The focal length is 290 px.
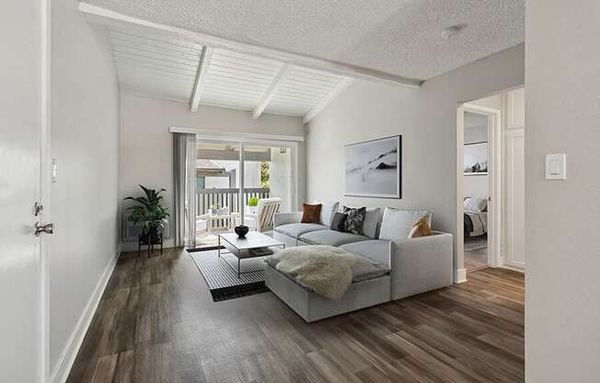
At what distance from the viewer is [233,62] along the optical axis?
4422mm

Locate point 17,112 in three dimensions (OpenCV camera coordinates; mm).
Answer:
(-1038, -290, 1064)

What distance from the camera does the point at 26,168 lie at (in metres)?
1.14

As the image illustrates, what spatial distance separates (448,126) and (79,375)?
404 centimetres

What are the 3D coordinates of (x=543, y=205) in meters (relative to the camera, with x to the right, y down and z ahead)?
(1.11, 0.06, 1.32)

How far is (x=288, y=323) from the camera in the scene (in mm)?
2363

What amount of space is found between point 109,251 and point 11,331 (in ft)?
9.99

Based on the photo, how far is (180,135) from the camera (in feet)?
17.5

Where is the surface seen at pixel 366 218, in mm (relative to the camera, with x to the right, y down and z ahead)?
(953, 388, 4129)

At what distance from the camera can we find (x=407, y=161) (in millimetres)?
4043

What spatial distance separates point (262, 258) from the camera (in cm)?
440

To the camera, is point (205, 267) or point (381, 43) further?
point (205, 267)

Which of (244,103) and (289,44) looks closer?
(289,44)

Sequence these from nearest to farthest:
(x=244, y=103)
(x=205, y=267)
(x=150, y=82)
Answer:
(x=205, y=267) < (x=150, y=82) < (x=244, y=103)

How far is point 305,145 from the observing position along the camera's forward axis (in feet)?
21.6

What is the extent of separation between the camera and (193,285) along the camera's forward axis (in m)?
3.26

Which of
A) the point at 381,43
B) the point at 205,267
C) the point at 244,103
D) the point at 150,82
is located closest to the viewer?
the point at 381,43

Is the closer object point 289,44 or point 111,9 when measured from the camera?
point 111,9

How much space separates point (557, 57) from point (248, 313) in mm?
2638

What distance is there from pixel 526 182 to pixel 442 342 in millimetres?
1326

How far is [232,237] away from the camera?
13.7ft

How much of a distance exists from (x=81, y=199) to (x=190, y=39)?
1.76 meters

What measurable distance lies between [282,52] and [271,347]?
2828 millimetres
